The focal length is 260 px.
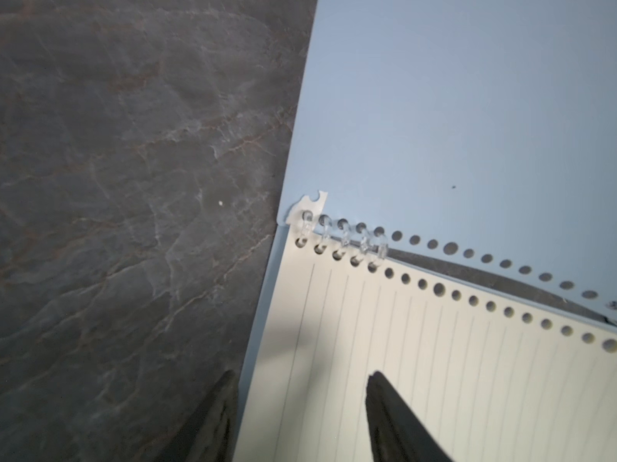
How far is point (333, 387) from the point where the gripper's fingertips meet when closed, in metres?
0.02

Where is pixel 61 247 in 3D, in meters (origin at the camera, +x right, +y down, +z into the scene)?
(-0.082, 0.005, 0.085)

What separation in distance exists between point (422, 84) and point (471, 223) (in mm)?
66

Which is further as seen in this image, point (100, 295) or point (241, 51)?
point (241, 51)

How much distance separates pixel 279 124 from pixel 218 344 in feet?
0.34

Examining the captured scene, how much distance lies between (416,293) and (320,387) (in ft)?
0.20

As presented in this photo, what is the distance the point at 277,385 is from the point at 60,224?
9.4 centimetres

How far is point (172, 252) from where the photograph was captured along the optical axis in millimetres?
100

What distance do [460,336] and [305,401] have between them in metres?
0.08

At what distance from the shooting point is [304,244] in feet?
0.40

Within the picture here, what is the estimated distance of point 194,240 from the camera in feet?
0.34

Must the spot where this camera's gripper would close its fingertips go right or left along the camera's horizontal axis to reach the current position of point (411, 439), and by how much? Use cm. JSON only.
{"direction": "right", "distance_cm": 2.7}

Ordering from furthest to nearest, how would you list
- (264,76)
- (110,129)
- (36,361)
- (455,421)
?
(264,76) → (455,421) → (110,129) → (36,361)

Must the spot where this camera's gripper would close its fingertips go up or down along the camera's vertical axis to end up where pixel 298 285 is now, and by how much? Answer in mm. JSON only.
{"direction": "up", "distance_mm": 28}

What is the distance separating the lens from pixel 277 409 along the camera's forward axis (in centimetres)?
10.0

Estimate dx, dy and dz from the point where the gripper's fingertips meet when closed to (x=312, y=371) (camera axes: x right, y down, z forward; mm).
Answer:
(3, 4, 14)

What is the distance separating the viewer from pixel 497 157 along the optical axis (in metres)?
0.12

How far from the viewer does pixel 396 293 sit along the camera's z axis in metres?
0.13

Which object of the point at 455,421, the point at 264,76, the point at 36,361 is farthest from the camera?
the point at 264,76

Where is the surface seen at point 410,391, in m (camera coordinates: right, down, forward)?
(0.047, 0.070, 0.120)

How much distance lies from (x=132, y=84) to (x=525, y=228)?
18.9 cm

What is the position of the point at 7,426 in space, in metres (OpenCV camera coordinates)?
(-0.083, 0.050, 0.069)

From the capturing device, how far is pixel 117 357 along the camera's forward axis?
0.08 m

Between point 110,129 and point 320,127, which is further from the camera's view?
point 320,127

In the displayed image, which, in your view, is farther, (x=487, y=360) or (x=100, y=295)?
(x=487, y=360)

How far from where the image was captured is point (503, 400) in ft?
0.42

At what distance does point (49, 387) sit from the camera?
0.07m
